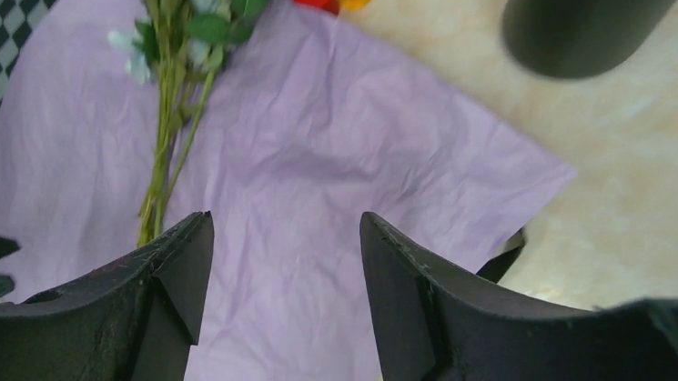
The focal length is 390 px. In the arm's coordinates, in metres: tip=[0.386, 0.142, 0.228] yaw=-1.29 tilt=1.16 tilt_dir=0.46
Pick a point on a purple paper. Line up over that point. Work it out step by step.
Purple paper: at (340, 135)
Spot straight below the gripper: (377, 246)
Gap right in the image ≈ -0.022 m
Gap up in the image ≈ 0.093 m
Image right, in the arm's axes = (cos(yaw), sin(yaw)) = (cos(-1.29), sin(-1.29)) = (0.277, -0.961)
Image up, in the arm's axes = (-sin(yaw), cos(yaw)) = (0.961, 0.277)
Move = gap right × image right + gap up × image up = -0.022 × (0.277, -0.961) + 0.093 × (0.961, 0.277) = (0.083, 0.047) m
Target = tip + move = (0.386, 0.142) + (0.083, 0.047) = (0.469, 0.189) m
Length of the move = √(0.083² + 0.047²) = 0.095 m
Already lined up (within 0.02 m)? 0.095 ≥ 0.02, so no
